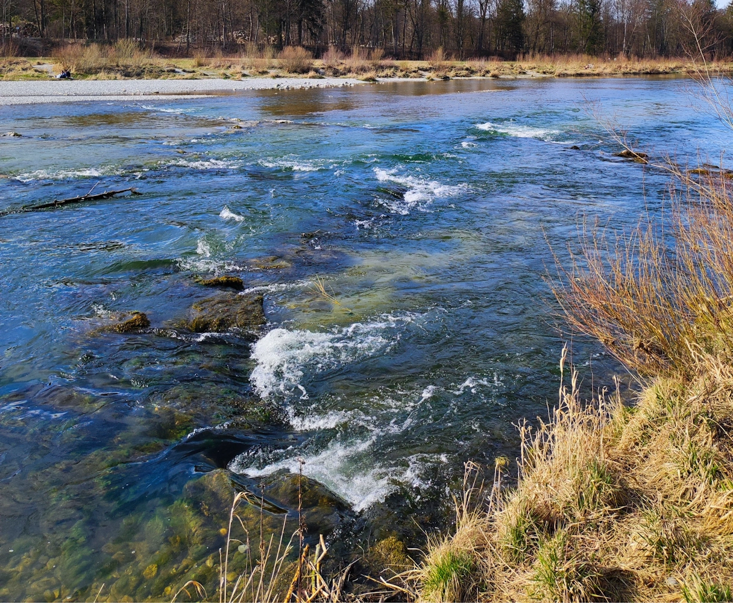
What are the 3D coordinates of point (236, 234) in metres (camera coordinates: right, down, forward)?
(-2.15, -1.11, 9.33)

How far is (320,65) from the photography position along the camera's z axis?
4700 centimetres

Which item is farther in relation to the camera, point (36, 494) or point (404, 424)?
point (404, 424)

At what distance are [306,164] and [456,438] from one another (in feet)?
36.1

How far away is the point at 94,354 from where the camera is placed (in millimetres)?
5641

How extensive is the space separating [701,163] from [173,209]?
430 inches

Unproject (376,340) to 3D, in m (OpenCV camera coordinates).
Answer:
(0.10, 0.41, 5.94)

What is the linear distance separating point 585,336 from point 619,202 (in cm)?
601

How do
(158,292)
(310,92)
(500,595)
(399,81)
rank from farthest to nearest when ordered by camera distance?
(399,81), (310,92), (158,292), (500,595)

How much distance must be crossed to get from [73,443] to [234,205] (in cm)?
706

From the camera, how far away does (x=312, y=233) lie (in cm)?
941

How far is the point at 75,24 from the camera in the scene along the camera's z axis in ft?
200

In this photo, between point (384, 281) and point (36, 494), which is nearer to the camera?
point (36, 494)

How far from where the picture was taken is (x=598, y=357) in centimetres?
553

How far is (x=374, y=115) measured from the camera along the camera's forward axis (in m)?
23.3

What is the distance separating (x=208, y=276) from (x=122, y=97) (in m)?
26.7

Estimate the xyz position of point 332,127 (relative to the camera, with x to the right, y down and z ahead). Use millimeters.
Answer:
(-1202, -6137, 19922)

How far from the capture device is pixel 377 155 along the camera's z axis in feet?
49.6

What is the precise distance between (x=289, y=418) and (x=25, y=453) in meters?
1.98

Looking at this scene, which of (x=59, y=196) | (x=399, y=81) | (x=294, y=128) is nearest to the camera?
(x=59, y=196)

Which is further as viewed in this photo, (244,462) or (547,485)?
(244,462)

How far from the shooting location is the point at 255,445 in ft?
14.3

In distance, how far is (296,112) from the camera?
2389 centimetres
